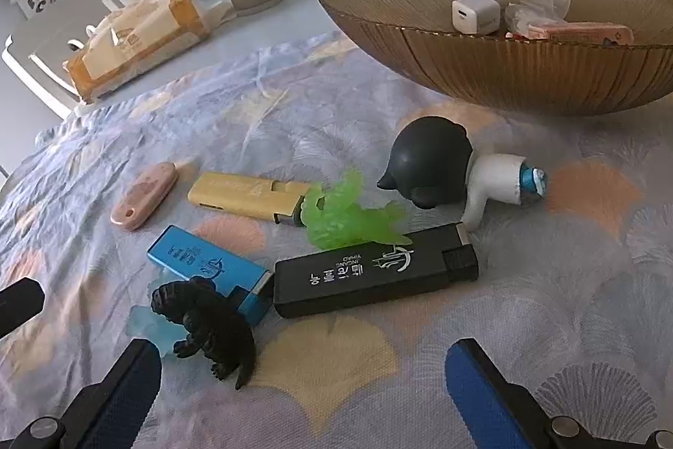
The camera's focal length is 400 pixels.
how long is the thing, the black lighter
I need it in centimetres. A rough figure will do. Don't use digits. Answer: eight centimetres
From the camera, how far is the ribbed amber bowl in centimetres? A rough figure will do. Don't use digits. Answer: thirteen centimetres
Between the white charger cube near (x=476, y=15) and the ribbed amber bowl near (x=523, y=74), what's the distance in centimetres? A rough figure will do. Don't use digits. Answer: fifteen centimetres
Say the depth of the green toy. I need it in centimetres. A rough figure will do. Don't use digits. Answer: sixteen centimetres
